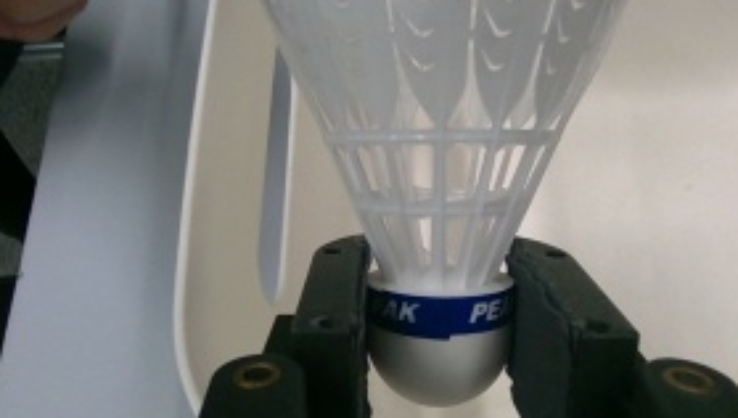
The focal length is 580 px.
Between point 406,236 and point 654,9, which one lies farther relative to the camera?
point 654,9

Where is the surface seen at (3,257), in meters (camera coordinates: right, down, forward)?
(-0.667, 0.090, 1.055)

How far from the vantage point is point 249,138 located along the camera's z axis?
0.144 meters

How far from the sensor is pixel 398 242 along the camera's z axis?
77 mm

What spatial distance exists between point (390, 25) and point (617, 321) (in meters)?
0.047

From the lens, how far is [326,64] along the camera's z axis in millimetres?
68

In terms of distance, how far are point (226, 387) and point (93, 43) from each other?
31.2 centimetres

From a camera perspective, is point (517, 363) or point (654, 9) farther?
point (654, 9)

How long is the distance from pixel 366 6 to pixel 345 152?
0.019 meters

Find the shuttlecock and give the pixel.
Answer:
[443,123]

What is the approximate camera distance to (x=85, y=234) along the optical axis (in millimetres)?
280

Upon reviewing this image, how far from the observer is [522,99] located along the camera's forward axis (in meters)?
0.066

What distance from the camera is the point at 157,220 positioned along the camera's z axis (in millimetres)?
279

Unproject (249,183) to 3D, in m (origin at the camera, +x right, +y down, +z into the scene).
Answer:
(-0.029, -0.006, 0.141)

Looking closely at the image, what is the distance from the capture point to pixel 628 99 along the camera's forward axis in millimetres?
265

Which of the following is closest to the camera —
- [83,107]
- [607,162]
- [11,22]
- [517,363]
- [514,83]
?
[514,83]

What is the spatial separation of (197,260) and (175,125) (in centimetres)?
20.5

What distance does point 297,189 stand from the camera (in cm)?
18.1
